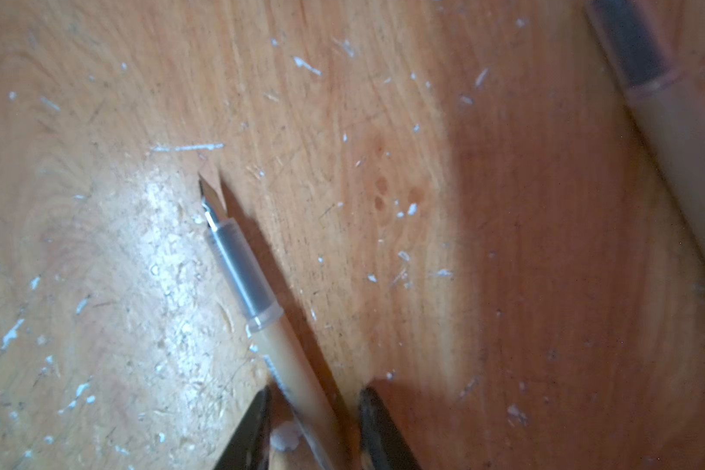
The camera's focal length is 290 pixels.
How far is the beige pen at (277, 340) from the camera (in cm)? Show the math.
Physical size ≈ 1.2 cm
Edge pixels: (258, 350), (293, 332)
Apparent size = √((293 − 258)² + (350 − 332)²) = 39 px
Distance = focal length × physical size / apparent size = 290 × 1.2 / 39 = 8.9 cm
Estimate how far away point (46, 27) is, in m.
0.09
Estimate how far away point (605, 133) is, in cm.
8.9
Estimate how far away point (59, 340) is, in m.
0.10
